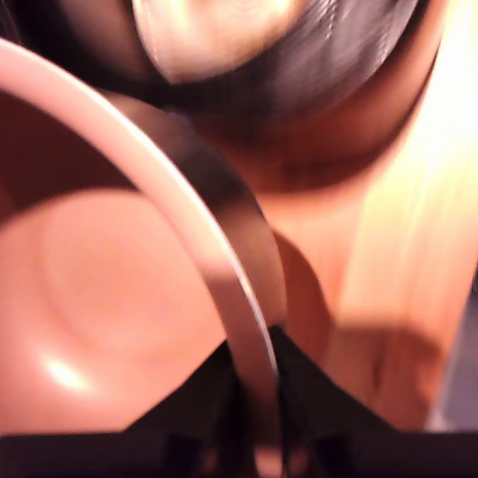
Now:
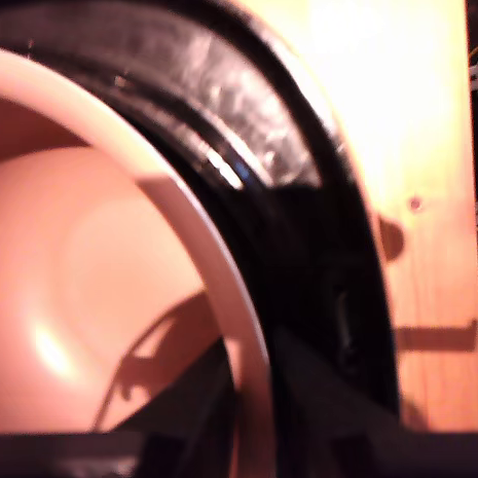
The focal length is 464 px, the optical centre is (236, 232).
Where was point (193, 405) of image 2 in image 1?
on the gripper
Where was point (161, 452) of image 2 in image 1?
on the gripper
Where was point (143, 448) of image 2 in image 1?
on the gripper
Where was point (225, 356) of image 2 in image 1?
on the gripper
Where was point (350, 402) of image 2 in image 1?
on the gripper
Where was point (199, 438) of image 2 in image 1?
on the gripper
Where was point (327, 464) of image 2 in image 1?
on the gripper
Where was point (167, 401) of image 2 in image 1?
on the gripper
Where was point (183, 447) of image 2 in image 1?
on the gripper
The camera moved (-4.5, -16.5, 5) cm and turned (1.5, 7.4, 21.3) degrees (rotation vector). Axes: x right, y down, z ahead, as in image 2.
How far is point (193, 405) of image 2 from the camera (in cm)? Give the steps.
In image 1: it moves with the camera, so can't triangulate
Estimated depth ≈ 8.9 cm
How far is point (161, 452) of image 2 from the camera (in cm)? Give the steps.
In image 1: it moves with the camera, so can't triangulate
Estimated depth ≈ 6.5 cm
